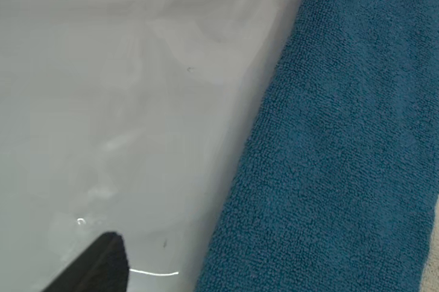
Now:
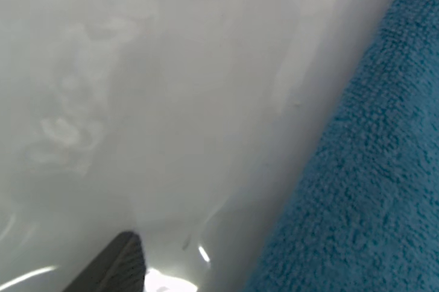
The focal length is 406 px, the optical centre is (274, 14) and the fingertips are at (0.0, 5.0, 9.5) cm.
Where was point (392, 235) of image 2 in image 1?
[276, 216]
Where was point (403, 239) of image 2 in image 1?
[284, 218]
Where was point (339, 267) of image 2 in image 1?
[244, 236]
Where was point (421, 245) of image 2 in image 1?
[295, 219]
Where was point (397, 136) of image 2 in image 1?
[269, 162]
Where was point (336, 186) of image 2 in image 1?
[240, 196]
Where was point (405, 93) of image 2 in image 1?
[271, 139]
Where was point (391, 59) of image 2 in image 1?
[261, 122]
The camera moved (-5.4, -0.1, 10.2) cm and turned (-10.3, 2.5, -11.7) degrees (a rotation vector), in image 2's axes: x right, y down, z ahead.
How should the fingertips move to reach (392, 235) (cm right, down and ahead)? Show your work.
In image 1: (276, 216)
Lens distortion: small
Corrected for the turn = (276, 216) rotated by (10.3, -2.5, 11.7) degrees = (228, 127)
Shift in x = 228 - 392 = -164 px
Pixels from centre = 228 - 274 = -46 px
Depth = (focal length * move right - pixels from centre * move ahead) / shift = (406 * (-5.4) - (-46) * 10.2) / (-164) = (-2192.4 - (-469.2)) / (-164) = -1723.2 / (-164) = 10.5 cm
Right of the camera ~ 3.0 cm
Down from the camera ~ 5.4 cm
From the fingertips = (right, down, depth) - fingertips = (3.0, 5.4, 10.5) - (0.0, 5.0, 9.5) = (3.0, 0.4, 1.0) cm
Between the fingers? maybe
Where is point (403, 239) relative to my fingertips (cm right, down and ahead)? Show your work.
In image 1: (284, 218)
Lens distortion: small
Corrected for the turn = (284, 218) rotated by (10.3, -2.5, 11.7) degrees = (235, 130)
Shift in x = 235 - 403 = -168 px
Pixels from centre = 235 - 274 = -39 px
Depth = (focal length * move right - pixels from centre * move ahead) / shift = (406 * (-5.4) - (-39) * 10.2) / (-168) = (-2192.4 - (-397.8)) / (-168) = -1794.6 / (-168) = 10.7 cm
Right of the camera ~ 3.4 cm
Down from the camera ~ 5.6 cm
From the fingertips = (right, down, depth) - fingertips = (3.4, 5.6, 10.7) - (0.0, 5.0, 9.5) = (3.4, 0.6, 1.2) cm
Between the fingers? maybe
